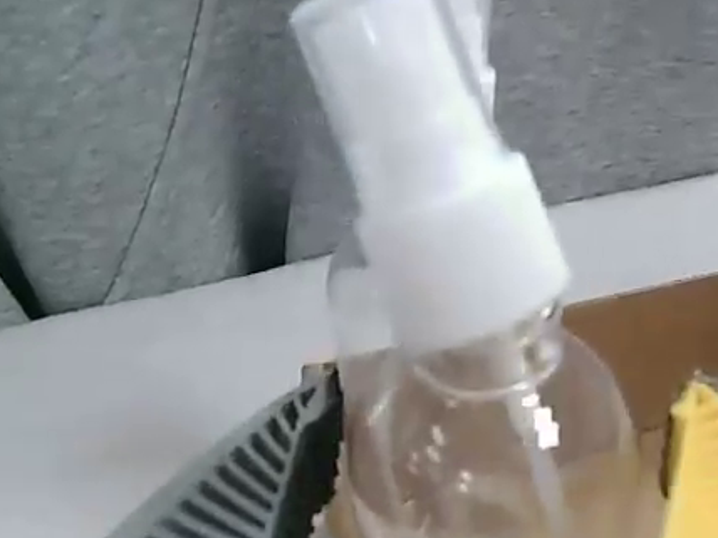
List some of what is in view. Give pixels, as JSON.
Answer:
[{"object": "bottle", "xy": [477, 413]}]

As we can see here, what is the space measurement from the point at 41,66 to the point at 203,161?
0.062 m

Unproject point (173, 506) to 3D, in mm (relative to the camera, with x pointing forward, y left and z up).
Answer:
(92, 22, -28)

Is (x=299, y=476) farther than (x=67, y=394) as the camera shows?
No

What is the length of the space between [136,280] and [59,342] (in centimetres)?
3.6

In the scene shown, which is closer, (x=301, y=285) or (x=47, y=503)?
(x=47, y=503)

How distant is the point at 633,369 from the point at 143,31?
18.4 cm

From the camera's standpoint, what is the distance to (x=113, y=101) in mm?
261

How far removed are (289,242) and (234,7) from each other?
0.103 m

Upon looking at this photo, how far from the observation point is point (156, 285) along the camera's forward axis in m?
0.314

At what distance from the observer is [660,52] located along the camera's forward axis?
0.286 meters

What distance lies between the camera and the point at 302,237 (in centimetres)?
31.6

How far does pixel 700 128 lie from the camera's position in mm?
312

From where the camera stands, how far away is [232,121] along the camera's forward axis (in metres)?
0.276

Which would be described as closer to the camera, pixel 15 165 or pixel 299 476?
pixel 299 476

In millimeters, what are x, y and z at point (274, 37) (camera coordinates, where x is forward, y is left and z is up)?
(257, 29, 79)

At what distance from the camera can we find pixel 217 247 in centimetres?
30.9

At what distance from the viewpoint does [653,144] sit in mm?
314
